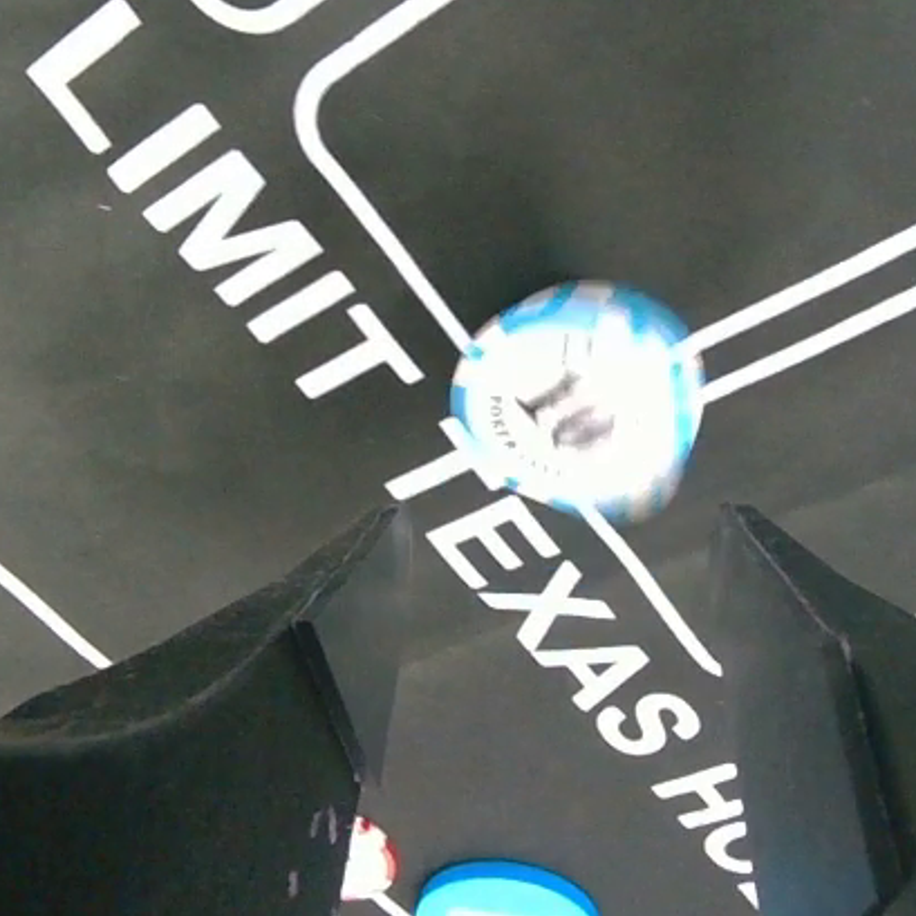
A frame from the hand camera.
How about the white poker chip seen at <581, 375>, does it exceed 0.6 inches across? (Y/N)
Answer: Y.
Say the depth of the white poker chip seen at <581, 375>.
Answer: 0.144 meters.
